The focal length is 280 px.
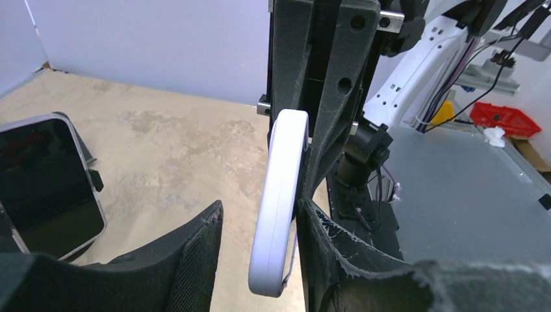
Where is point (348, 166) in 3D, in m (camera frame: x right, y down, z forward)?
(0.130, 0.014, 0.529)

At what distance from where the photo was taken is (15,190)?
0.804ft

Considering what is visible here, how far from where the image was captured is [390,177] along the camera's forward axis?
0.605 metres

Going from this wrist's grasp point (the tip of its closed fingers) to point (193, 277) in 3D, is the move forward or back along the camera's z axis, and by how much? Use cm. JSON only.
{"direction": "back", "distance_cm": 5.4}

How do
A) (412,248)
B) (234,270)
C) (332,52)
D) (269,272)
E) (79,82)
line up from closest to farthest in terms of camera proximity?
(269,272)
(332,52)
(234,270)
(412,248)
(79,82)

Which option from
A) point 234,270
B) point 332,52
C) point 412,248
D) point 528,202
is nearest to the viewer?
point 332,52

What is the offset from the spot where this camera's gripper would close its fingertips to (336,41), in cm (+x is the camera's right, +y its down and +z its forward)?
(3.9, -8.8, 0.2)

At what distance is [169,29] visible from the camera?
2.241 feet

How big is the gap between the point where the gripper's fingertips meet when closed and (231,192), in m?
0.372

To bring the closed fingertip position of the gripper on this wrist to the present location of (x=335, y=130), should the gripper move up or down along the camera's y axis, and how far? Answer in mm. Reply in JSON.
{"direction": "up", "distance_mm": 43}

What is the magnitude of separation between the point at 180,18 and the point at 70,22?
0.282 m

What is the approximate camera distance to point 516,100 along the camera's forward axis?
2.621 metres

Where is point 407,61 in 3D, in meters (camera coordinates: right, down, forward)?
(0.211, -0.160, 0.456)

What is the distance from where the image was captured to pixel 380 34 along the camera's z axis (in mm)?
166

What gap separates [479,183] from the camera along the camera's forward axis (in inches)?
25.80

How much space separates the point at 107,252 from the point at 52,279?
0.420m

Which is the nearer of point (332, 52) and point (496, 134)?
point (332, 52)

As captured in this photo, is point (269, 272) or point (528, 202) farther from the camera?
point (528, 202)

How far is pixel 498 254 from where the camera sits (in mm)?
501

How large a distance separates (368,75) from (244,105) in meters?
0.583

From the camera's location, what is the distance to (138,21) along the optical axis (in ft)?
2.213

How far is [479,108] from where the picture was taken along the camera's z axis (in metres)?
2.480

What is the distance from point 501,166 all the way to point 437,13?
58.4cm

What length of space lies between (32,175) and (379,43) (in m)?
0.312

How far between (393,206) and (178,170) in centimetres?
42.1

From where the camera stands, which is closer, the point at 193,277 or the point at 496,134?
the point at 193,277

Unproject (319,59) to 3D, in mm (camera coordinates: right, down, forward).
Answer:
(24, -61, 171)
